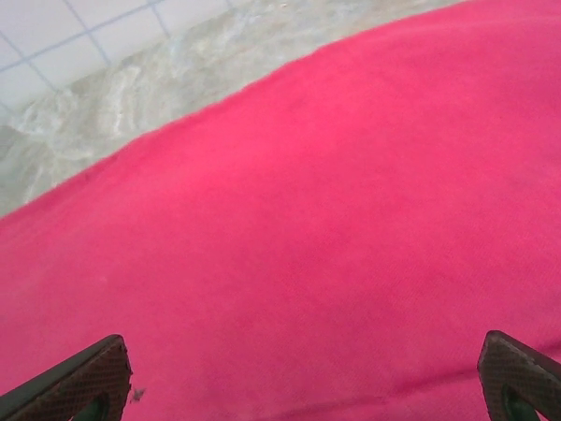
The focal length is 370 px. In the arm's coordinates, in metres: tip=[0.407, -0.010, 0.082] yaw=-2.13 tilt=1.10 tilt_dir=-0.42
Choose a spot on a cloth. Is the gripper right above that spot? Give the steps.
Cloth: pixel (304, 253)
Where the gripper would land: (351, 401)
Offset right in the image ≈ -0.018 m
Offset up in the image ≈ 0.074 m
Image right, in the arm's axes = (cos(yaw), sin(yaw)) = (cos(-2.13), sin(-2.13)) = (-0.531, -0.848)
Image up, in the arm's axes = (-sin(yaw), cos(yaw)) = (0.848, -0.531)
Move = offset right * image right + offset up * image up = -0.018 * (-0.531, -0.848) + 0.074 * (0.848, -0.531) = (0.072, -0.024) m
New position = tip + move = (0.407, -0.010) + (0.072, -0.024) = (0.479, -0.034) m
Length of the move = sqrt(0.072^2 + (-0.024)^2) = 0.076 m
Lined up (within 0.02 m)? 0.076 >= 0.02, so no
